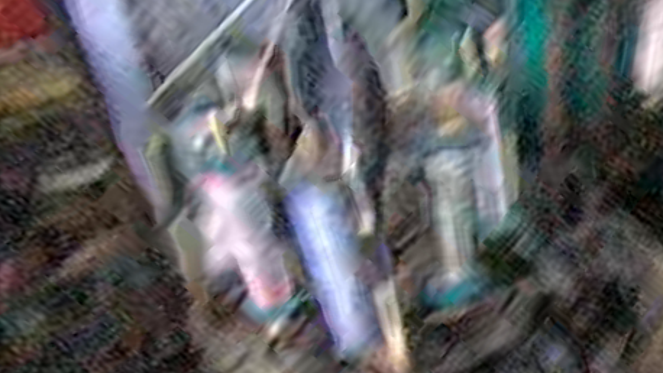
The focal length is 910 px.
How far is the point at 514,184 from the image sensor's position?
31.56 inches

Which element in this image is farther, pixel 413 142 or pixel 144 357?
pixel 144 357

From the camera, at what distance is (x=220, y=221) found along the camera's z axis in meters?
0.702

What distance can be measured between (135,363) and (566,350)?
0.367m

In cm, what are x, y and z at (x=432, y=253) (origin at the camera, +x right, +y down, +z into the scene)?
(7.8, 5.2, 70.3)

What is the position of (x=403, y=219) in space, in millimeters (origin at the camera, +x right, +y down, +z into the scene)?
(54, 25, 689)

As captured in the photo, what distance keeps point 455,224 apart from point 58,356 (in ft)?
1.030

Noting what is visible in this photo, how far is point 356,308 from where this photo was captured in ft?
2.161

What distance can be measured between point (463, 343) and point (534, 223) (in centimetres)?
13.6

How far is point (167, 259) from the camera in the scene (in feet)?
2.487

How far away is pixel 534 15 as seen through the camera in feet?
2.375

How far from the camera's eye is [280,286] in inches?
27.37

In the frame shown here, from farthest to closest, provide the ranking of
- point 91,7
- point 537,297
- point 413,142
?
point 91,7 > point 537,297 > point 413,142

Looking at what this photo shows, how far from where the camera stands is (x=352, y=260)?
630 millimetres

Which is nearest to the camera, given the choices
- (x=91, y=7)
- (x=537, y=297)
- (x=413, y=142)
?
(x=413, y=142)

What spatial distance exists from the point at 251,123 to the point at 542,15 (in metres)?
0.247

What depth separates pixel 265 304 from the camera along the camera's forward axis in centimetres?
72.6

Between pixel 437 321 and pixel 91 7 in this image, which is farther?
pixel 91 7

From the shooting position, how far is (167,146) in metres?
0.711

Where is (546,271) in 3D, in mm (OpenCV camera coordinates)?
(176, 69, 728)

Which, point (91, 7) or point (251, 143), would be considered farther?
point (91, 7)

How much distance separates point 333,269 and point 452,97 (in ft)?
0.513

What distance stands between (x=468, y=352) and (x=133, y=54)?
447 millimetres
